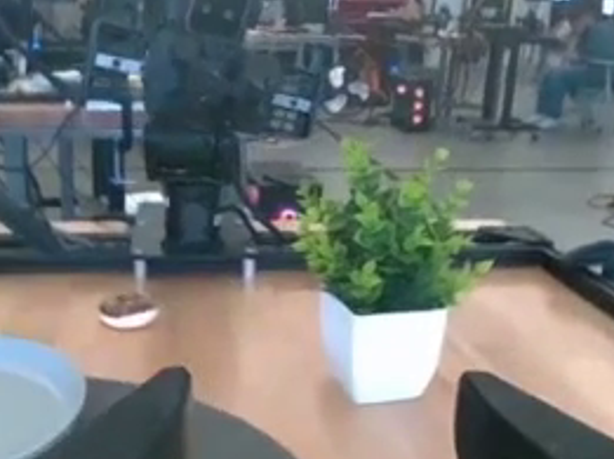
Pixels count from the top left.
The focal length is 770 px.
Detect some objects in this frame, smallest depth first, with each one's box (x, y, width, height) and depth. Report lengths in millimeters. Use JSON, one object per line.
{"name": "potted green plant", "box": [296, 139, 193, 264], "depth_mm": 482}
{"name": "white donut with chocolate", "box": [99, 292, 59, 38], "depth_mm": 638}
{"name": "black computer tower", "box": [388, 73, 47, 59], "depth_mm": 3908}

